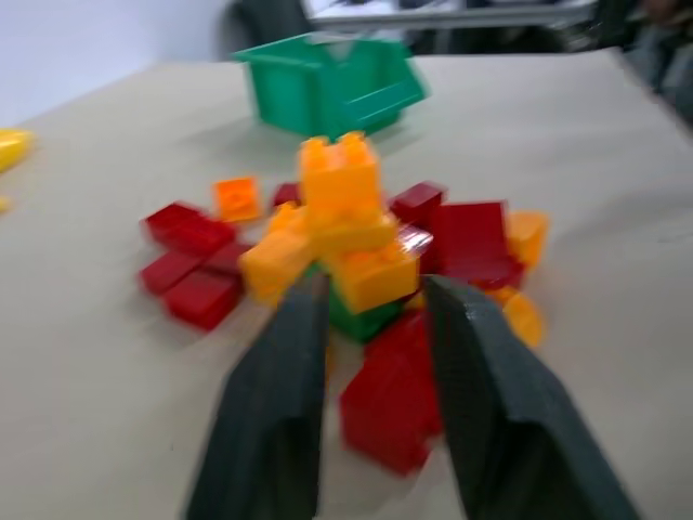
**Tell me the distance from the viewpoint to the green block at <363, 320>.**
19.7 centimetres

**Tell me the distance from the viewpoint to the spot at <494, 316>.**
7.3 centimetres

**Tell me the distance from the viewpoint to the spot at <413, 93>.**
43.9 centimetres

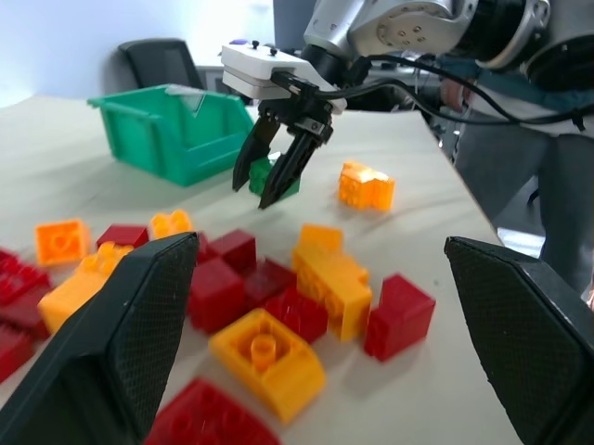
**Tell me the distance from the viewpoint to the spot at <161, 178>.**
42.9 centimetres

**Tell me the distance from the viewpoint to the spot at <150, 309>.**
6.9 centimetres

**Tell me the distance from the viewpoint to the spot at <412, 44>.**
28.6 centimetres

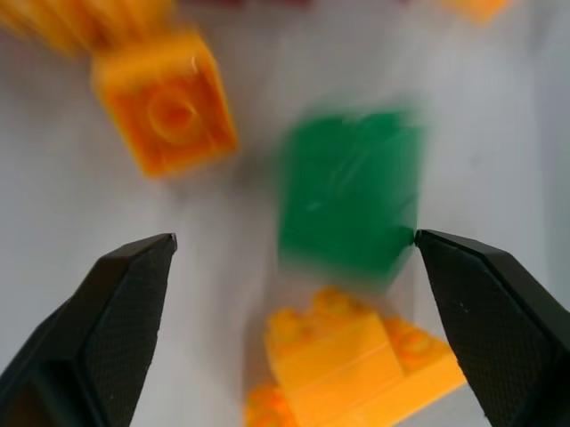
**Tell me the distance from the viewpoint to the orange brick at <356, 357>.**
10.4 centimetres

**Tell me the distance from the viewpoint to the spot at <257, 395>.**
12.1 centimetres

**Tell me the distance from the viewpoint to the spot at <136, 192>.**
11.8 centimetres

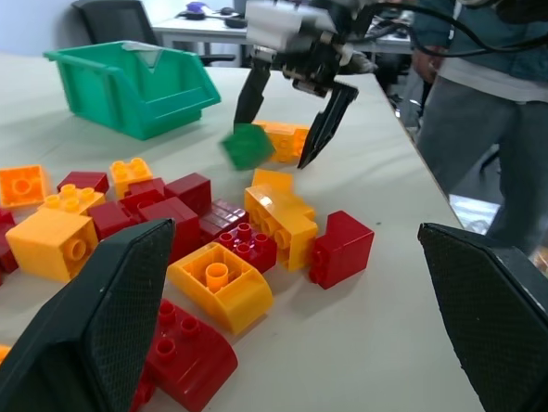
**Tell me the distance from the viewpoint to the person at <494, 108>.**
82.3 centimetres

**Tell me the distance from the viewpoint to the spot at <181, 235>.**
22.8 centimetres

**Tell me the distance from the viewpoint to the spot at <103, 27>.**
96.1 centimetres

